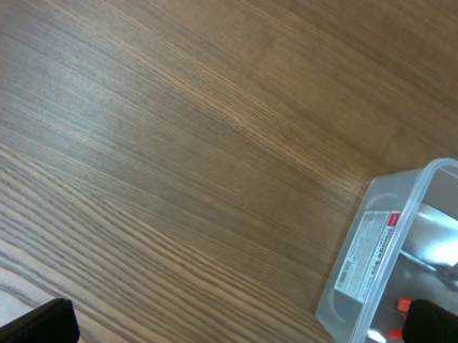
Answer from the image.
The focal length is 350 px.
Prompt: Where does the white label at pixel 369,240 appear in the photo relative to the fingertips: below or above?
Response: Above

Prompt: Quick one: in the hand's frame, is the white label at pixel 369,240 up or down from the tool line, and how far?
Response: 9.9 cm down

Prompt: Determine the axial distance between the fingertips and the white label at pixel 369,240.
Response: 18.3 cm

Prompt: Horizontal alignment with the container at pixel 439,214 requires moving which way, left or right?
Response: Right

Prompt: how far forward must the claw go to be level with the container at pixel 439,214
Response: 25.9 cm

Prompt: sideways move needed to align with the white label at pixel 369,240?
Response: 11.1 cm to the right

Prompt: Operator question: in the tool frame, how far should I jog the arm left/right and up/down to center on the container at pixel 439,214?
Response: 21.4 cm to the right, 11.5 cm down

